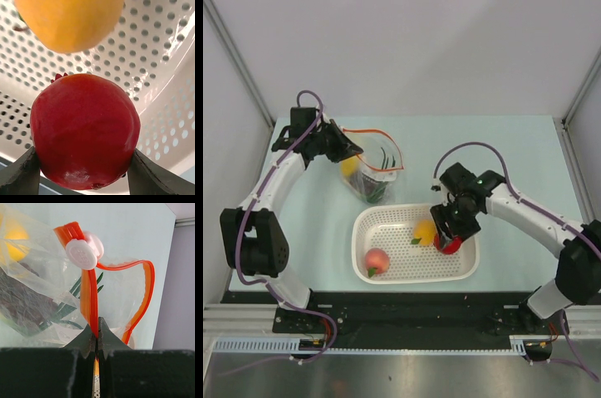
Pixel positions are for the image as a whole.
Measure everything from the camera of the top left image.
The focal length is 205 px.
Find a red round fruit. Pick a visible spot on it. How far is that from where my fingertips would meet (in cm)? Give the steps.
Where the fingertips would meet: pixel (85, 149), depth ≈ 14.9 cm
Red round fruit: pixel (85, 130), depth ≈ 11.0 cm
Forward = object depth − fingertip depth = 11.0 − 14.9 = -3.9 cm
Right of the fingertips ≈ 0.0 cm
Down from the fingertips ≈ -1.5 cm
Straight-line distance = √(forward² + right² + down²) = √((-3.9)² + 0.0² + (-1.5)²) = 4.2 cm
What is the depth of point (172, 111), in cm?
19.4
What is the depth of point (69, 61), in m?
0.223
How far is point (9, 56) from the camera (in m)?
0.239
